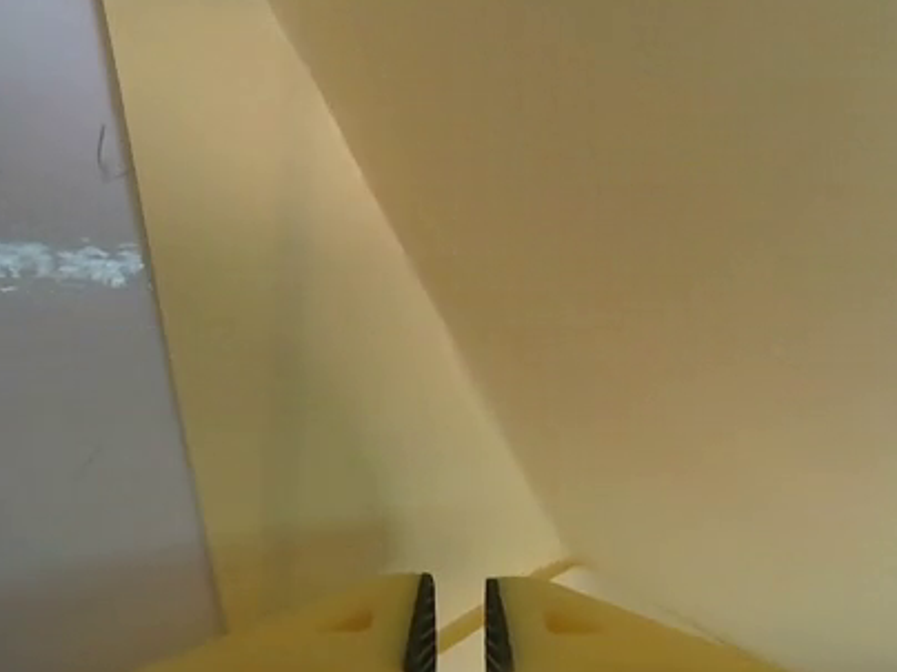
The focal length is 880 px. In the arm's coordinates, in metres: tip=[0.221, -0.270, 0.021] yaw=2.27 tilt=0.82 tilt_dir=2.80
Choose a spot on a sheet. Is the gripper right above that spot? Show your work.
Sheet: at (742, 202)
Where the gripper would land: (387, 579)
Gap right in the image ~ 0.014 m
Gap up in the image ~ 0.044 m
Image right, in the arm's axes = (cos(yaw), sin(yaw)) = (cos(2.27), sin(2.27)) = (-0.644, 0.765)
Image up, in the arm's axes = (-sin(yaw), cos(yaw)) = (-0.765, -0.644)
Move = gap right * image right + gap up * image up = 0.014 * (-0.644, 0.765) + 0.044 * (-0.765, -0.644) = (-0.043, -0.018) m
Goal = tip + move = (0.221, -0.270) + (-0.043, -0.018) = (0.178, -0.288) m
Length of the move = sqrt((-0.043)**2 + (-0.018)**2) = 0.047 m
Lined up (within 0.02 m)? 0.047 >= 0.02, so no
